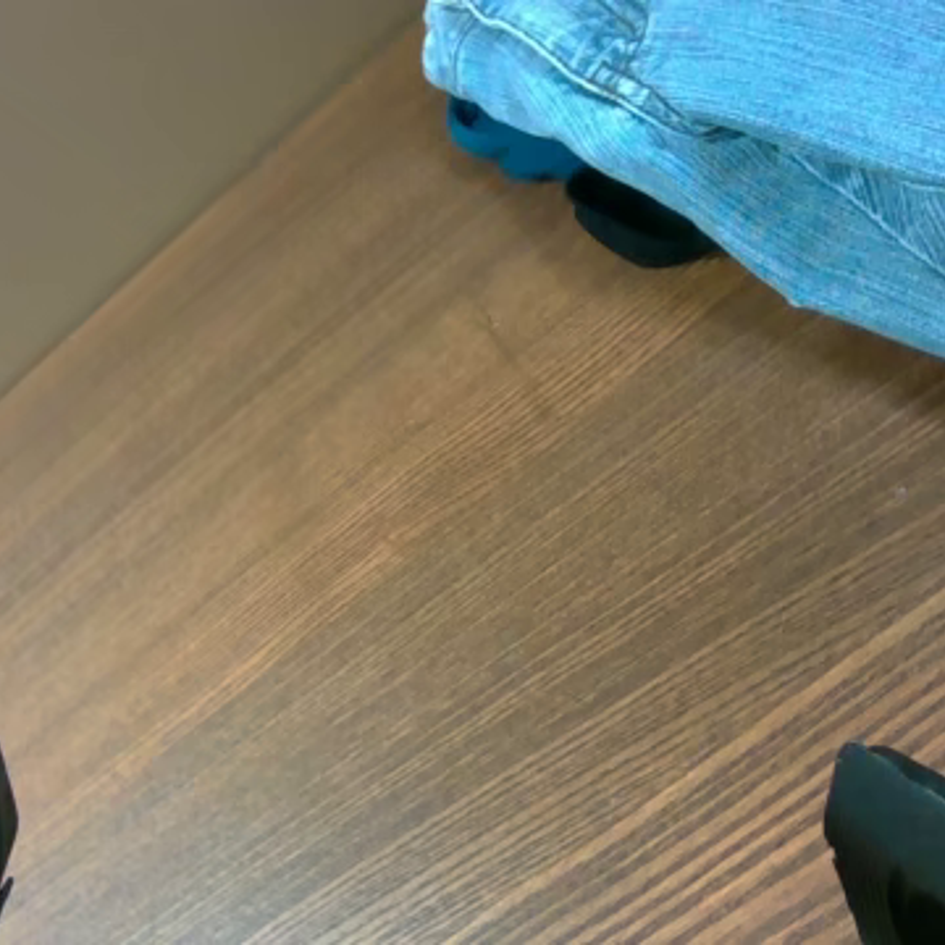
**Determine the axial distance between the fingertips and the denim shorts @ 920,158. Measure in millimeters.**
About 127 millimeters

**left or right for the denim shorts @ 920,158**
Right

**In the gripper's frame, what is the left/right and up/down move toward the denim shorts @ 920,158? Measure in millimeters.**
Right by 106 millimeters, up by 56 millimeters

